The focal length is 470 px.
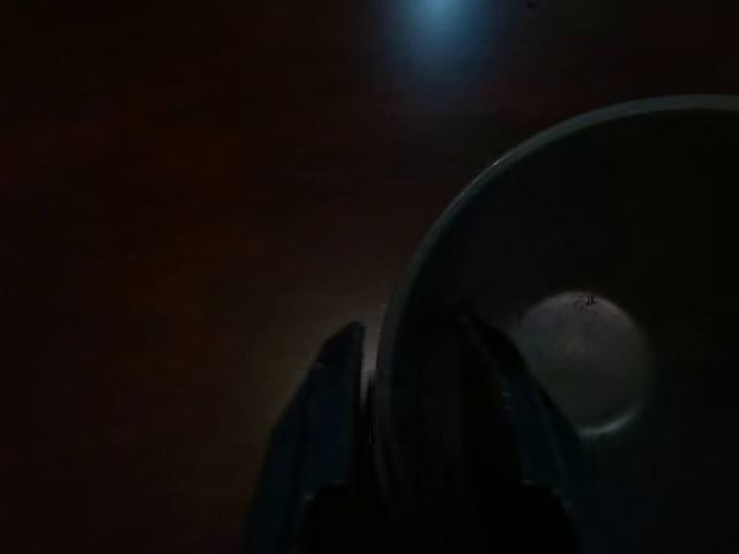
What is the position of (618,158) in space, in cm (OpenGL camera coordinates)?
(5.0, 2.4, -9.6)

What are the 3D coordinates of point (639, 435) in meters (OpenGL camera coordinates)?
(0.067, -0.041, -0.119)

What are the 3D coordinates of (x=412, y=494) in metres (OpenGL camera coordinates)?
(0.007, -0.037, -0.079)

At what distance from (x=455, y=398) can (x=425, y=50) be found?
0.510ft

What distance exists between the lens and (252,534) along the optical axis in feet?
0.198

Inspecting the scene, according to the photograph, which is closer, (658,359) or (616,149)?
(616,149)

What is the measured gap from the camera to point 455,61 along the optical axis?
0.629ft

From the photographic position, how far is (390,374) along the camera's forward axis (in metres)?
0.089

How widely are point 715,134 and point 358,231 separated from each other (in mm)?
102

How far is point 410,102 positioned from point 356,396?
139 mm

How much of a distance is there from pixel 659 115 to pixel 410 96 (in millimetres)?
113

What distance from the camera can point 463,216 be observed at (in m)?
0.094

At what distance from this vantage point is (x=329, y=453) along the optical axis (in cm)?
6.9

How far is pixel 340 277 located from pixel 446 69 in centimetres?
10.0

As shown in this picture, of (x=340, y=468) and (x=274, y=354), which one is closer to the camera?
(x=340, y=468)

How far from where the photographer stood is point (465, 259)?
0.333 feet

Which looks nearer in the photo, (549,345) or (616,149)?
(616,149)

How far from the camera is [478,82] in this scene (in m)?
0.187

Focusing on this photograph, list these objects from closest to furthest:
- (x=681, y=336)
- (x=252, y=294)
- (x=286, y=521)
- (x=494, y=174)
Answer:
(x=286, y=521) → (x=494, y=174) → (x=681, y=336) → (x=252, y=294)

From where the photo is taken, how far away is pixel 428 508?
0.079 meters

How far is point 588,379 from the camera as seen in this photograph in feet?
0.415

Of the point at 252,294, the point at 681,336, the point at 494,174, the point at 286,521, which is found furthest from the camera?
the point at 252,294

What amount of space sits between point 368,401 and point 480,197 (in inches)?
1.80
